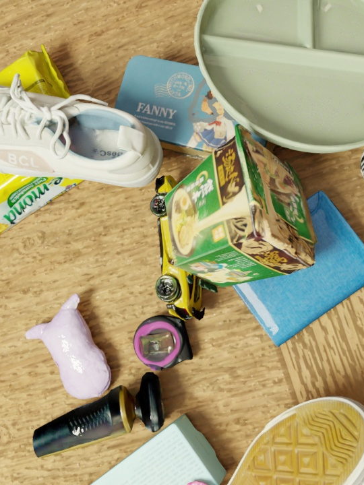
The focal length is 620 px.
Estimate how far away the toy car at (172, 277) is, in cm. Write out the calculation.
Edge pixels: (170, 176), (181, 319)
True size ≈ 14.8 cm
Size in the image = sqrt((181 - 170)^2 + (319 - 176)^2) = 143 px
Depth = focal length * true size / size in the image = 620 * 14.8 / 143 = 64.2 cm
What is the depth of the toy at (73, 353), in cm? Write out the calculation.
Edge pixels: (52, 318), (106, 389)
True size ≈ 9.8 cm
Size in the image = sqrt((106 - 52)^2 + (389 - 318)^2) = 89 px
Depth = focal length * true size / size in the image = 620 * 9.8 / 89 = 68.3 cm
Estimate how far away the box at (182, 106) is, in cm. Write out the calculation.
Edge pixels: (128, 62), (225, 143)
True size ≈ 13.5 cm
Size in the image = sqrt((225 - 128)^2 + (143 - 62)^2) = 126 px
Depth = focal length * true size / size in the image = 620 * 13.5 / 126 = 66.4 cm
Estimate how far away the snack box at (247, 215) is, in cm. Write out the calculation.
Edge pixels: (237, 127), (237, 283)
True size ≈ 14.7 cm
Size in the image = 283 - 127 = 156 px
Depth = focal length * true size / size in the image = 620 * 14.7 / 156 = 58.4 cm
